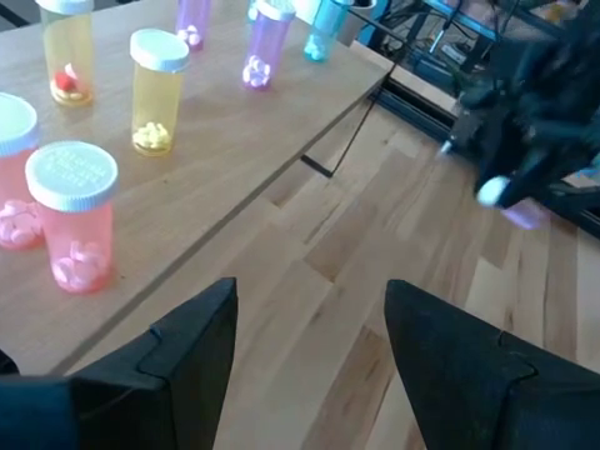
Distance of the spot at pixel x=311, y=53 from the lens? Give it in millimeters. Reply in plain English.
The camera is separated from the spot at pixel x=311, y=53 by 365 millimetres.
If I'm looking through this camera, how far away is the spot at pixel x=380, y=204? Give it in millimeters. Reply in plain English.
The range from the camera to the spot at pixel x=380, y=204 is 508 millimetres.
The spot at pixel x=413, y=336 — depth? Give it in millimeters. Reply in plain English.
The estimated depth of the spot at pixel x=413, y=336 from the camera is 90 millimetres.
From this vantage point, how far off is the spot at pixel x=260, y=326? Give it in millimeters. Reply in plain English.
As far as I can tell, the spot at pixel x=260, y=326 is 345 millimetres from the camera.
